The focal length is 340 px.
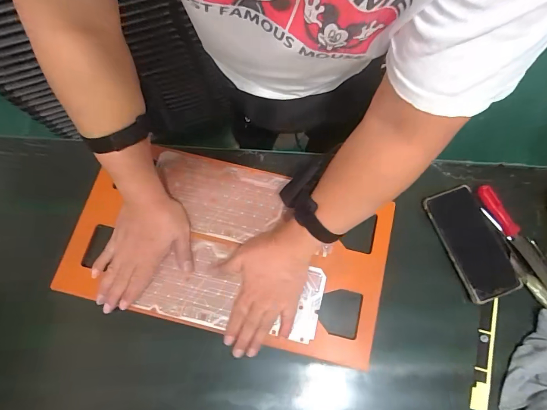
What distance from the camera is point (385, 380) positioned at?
44.3 cm

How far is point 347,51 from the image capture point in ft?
1.01

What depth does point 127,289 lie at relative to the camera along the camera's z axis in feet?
1.52

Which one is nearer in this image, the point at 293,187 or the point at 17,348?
the point at 293,187

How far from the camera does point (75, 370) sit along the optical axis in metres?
0.97

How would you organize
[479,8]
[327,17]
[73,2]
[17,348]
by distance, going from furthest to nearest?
[17,348], [73,2], [327,17], [479,8]

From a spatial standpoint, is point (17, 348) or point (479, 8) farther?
point (17, 348)

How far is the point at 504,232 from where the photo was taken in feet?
1.57

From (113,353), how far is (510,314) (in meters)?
1.05

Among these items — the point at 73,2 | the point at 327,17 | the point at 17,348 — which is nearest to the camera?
the point at 327,17

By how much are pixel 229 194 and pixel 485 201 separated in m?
0.39

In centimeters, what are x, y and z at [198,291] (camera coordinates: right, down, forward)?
(-10.3, 12.0, 47.4)

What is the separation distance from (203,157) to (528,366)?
54.2 cm

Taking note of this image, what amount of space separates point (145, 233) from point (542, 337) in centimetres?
55.2

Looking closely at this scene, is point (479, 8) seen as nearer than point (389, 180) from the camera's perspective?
Yes

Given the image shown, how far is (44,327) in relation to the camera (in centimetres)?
93.7

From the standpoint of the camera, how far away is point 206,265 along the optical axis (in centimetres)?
48.3

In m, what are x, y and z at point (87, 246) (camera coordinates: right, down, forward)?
(-0.266, 0.059, 0.501)

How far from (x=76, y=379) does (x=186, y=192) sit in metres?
0.79

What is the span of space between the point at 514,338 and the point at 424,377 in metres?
0.14

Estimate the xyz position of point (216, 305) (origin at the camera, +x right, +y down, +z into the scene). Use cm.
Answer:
(-7.7, 13.8, 46.9)

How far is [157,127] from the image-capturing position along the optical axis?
435mm

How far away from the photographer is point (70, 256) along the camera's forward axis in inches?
19.36
